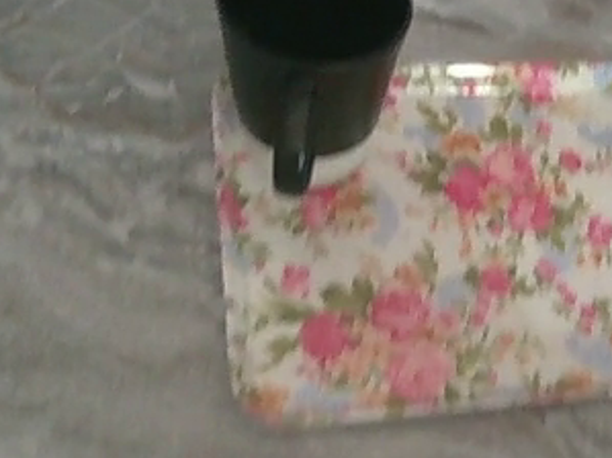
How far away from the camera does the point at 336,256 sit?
41.4cm

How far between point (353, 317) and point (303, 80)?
0.118 metres

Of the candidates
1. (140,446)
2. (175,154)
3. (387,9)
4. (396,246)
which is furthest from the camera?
(175,154)

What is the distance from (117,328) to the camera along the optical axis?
391mm

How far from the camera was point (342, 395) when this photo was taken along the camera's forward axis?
0.374 metres

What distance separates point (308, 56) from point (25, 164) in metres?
0.155

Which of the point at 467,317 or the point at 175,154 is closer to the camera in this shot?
the point at 467,317

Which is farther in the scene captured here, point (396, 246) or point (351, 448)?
point (396, 246)

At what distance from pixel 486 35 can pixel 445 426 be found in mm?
268

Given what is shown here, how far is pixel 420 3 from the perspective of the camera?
1.736 ft

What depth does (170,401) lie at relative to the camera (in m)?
0.371

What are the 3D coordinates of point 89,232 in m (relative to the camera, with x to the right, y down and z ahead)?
(-0.106, 0.002, 0.419)

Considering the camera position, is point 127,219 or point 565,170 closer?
point 127,219

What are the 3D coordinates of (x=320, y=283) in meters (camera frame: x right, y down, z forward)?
(0.008, 0.027, 0.406)

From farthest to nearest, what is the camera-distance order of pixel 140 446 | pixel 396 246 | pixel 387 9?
pixel 396 246, pixel 387 9, pixel 140 446

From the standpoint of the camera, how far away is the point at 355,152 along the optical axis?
442 millimetres

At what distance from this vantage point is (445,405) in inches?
14.66

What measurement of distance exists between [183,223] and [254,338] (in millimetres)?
76

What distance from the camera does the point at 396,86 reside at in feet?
1.571

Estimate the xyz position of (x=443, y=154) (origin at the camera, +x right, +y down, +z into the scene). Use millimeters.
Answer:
(78, -42, 455)

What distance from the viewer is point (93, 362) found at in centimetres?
38.0

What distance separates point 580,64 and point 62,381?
1.130 feet
